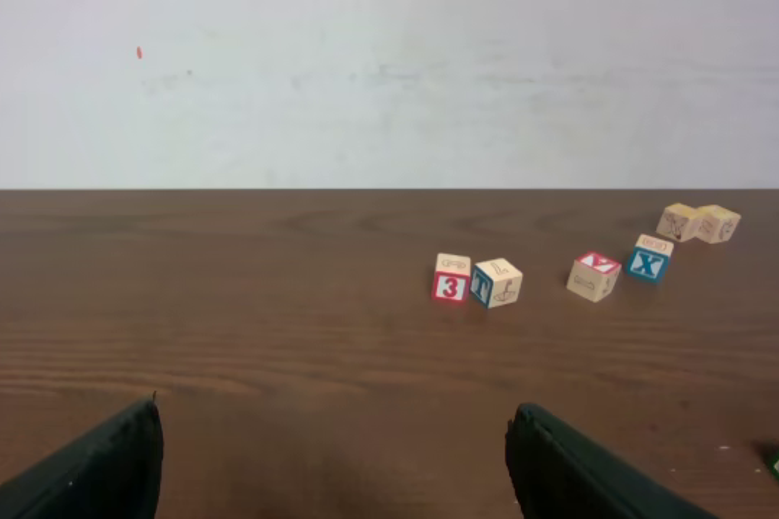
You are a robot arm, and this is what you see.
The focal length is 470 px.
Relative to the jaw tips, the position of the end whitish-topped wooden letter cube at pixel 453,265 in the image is higher.
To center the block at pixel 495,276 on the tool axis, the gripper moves 13.2 cm right and 11.2 cm down.
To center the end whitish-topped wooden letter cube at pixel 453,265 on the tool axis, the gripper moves 10.0 cm right and 11.0 cm down.
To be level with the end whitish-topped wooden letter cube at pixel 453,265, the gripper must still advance 29.0 cm.
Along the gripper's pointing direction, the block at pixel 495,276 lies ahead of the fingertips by 27.4 cm.
